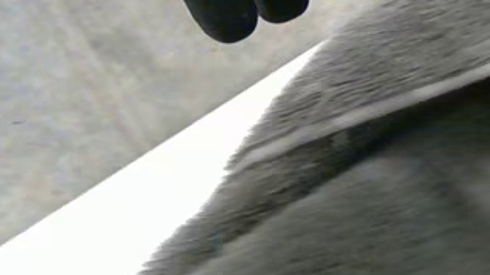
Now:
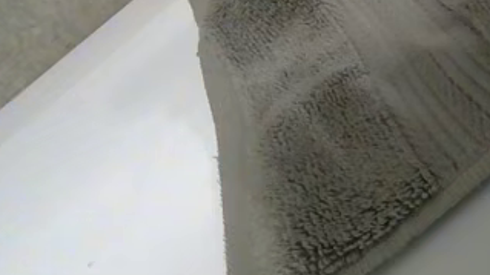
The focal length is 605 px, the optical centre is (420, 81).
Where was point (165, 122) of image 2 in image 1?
out of view
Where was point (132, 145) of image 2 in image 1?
out of view
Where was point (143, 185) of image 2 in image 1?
out of view
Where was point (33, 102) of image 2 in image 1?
out of view
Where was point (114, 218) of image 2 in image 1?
out of view
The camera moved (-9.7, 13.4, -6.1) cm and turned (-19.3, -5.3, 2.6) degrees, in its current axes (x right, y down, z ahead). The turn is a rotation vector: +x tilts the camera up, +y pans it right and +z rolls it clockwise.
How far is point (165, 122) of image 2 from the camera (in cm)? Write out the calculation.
In image 1: out of view, so can't triangulate
Depth ≈ 30.1 cm
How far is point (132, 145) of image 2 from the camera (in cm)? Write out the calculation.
In image 1: out of view, so can't triangulate
Depth ≈ 30.3 cm
